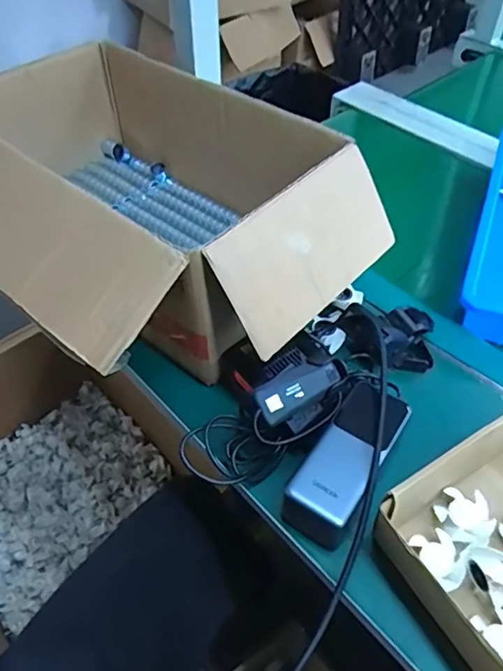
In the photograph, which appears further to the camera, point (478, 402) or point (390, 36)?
point (390, 36)

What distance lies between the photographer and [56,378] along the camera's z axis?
1.117 m

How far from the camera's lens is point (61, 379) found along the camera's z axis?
1125mm

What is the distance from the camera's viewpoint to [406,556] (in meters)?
0.414

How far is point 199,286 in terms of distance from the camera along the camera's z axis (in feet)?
1.374

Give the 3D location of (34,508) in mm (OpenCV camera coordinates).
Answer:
(-428, 341, 1049)

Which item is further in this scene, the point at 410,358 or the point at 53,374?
the point at 53,374

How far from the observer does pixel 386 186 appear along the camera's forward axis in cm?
135.2

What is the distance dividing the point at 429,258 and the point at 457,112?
1.333ft

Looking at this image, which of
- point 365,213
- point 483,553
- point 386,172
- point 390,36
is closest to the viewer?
point 483,553

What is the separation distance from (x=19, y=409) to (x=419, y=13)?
231.7cm

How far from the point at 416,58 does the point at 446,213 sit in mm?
1524

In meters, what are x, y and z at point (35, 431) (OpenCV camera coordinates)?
(-0.456, 0.203, 1.125)

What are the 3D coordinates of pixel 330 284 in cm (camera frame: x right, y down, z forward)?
(7.0, -4.6, 47.2)

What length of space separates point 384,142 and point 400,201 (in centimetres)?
16.0

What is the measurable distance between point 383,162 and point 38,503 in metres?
1.094

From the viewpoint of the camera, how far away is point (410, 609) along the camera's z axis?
0.413 metres

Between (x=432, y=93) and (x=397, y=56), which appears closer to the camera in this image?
(x=432, y=93)

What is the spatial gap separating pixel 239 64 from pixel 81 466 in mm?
1617

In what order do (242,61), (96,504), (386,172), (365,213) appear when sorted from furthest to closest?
(242,61) > (386,172) > (96,504) > (365,213)

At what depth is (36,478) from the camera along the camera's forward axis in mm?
1067

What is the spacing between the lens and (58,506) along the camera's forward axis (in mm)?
1055

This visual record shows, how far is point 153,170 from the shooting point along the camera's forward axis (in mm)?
702
